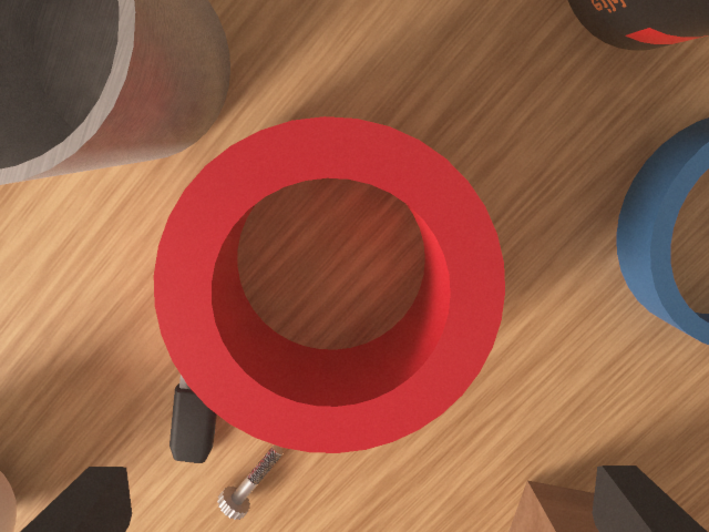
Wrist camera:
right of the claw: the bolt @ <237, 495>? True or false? false
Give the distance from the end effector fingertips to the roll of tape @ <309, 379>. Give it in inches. 3.6 in
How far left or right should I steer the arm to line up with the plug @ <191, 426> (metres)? 0.070 m to the left
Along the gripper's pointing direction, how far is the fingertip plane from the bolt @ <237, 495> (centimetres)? 10.7 cm
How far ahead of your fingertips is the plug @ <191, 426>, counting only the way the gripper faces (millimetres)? 106 mm
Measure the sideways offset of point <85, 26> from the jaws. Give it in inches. 3.8 in to the left
